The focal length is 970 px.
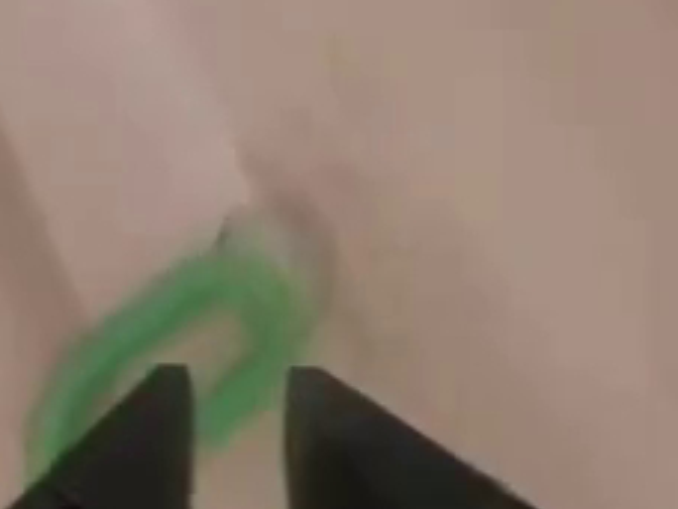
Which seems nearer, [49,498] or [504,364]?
[49,498]

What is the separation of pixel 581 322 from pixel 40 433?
105 millimetres

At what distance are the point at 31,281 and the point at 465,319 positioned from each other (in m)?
0.09

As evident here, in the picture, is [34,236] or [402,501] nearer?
[402,501]

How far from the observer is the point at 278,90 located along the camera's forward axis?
0.618 feet

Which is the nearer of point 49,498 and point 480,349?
point 49,498

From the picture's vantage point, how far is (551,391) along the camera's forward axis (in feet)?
0.60

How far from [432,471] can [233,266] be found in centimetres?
11.1

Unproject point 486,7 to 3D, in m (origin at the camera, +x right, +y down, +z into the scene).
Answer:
(0.026, -0.046, 0.186)

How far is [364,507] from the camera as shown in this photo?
0.257 feet

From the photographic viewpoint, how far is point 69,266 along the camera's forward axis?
190 mm

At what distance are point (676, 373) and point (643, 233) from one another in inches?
0.98

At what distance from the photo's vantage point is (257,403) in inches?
7.26

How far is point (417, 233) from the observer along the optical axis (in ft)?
0.61

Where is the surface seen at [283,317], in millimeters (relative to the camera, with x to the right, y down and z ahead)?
(-11, 12, 186)

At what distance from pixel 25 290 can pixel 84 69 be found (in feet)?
0.15

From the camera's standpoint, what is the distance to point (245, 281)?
0.614 ft

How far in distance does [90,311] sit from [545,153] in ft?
0.30

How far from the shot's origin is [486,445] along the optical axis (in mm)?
183

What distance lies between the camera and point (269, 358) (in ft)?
0.61

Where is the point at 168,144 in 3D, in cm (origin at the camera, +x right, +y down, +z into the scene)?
(-3.4, -2.2, 18.9)
